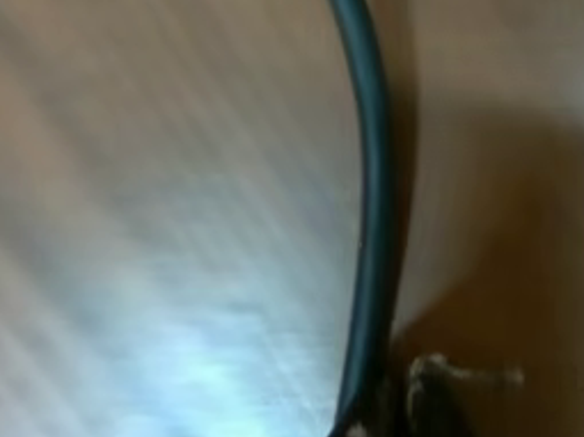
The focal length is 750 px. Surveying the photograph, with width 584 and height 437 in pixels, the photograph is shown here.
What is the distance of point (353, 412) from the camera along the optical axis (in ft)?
0.267

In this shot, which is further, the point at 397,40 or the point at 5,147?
the point at 5,147

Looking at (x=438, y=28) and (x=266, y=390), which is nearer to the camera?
(x=438, y=28)

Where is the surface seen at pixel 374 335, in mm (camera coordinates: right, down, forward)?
(11, 15, 97)

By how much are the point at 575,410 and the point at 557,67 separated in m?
0.044

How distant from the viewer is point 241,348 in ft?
0.342

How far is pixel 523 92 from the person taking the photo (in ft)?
0.275

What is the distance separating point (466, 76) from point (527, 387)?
40 mm

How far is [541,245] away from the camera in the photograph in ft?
0.289

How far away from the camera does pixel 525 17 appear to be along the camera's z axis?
0.082 metres

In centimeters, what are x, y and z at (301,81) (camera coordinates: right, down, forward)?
(0.1, -1.7, 9.2)

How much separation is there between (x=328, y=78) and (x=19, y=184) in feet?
0.152

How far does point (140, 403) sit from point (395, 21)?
6.4 cm

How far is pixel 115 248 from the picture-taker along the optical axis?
0.348ft

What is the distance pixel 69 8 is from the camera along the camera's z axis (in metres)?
0.099

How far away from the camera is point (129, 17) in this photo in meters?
0.097

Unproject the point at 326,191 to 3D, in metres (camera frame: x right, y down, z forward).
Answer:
(0.005, -0.004, 0.095)

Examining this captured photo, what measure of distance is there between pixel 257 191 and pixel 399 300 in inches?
0.91

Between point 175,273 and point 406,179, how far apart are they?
34mm

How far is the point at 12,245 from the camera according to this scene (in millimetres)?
111
